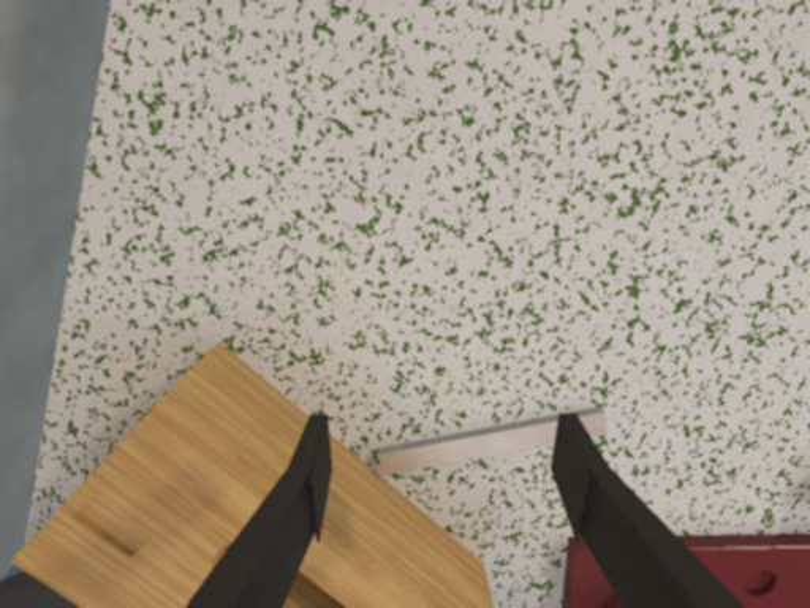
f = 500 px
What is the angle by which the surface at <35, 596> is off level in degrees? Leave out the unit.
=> 0
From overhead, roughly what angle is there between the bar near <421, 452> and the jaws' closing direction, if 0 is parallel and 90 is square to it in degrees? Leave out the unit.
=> 11
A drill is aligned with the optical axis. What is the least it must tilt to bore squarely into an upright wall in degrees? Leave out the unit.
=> 75
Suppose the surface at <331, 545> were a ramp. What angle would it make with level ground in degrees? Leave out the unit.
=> 1
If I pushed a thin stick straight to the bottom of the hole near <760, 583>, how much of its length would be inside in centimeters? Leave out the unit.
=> 0.4
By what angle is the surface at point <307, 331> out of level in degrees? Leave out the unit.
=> 0
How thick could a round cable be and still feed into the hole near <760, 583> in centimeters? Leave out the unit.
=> 1.8
